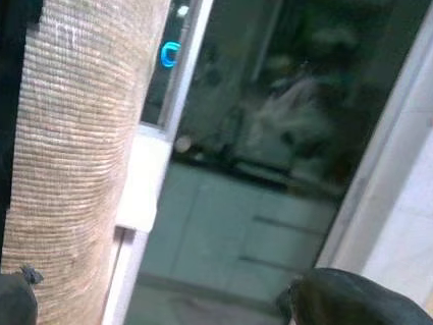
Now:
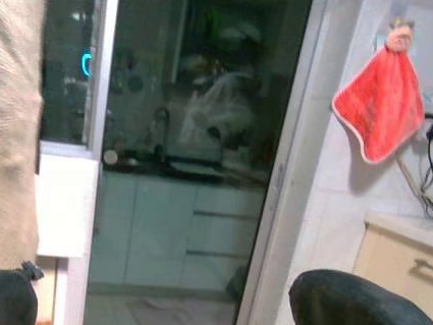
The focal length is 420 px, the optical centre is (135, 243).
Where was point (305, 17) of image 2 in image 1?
[407, 26]
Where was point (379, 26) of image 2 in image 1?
out of view
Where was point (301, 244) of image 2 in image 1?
[365, 264]
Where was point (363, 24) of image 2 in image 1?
out of view
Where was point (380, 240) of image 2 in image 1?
out of view
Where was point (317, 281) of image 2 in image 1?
on the gripper
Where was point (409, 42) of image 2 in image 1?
out of view
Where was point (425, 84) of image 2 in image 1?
out of view
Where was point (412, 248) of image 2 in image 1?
out of view
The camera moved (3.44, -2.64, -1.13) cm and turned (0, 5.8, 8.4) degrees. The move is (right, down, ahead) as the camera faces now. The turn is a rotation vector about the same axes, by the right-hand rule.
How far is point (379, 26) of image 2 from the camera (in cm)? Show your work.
Match in image 1: out of view, so can't triangulate
Depth by eye ≈ 101.3 cm
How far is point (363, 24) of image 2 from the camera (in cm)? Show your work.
Match in image 1: out of view, so can't triangulate
Depth by eye ≈ 101.0 cm
